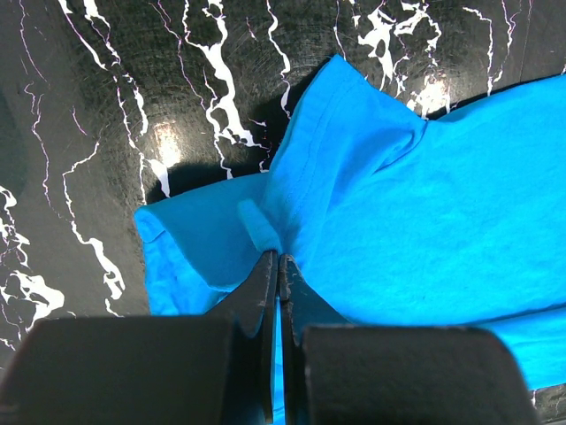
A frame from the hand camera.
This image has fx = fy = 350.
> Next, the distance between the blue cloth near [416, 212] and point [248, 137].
~13.5 cm.
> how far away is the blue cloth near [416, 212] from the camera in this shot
~25.6 cm.
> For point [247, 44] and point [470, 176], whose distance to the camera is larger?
Point [470, 176].
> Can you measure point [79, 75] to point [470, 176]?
~26.2 cm.
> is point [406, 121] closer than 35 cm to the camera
Yes.
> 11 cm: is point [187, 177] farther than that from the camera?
Yes.
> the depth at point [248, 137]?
~22.0 cm.
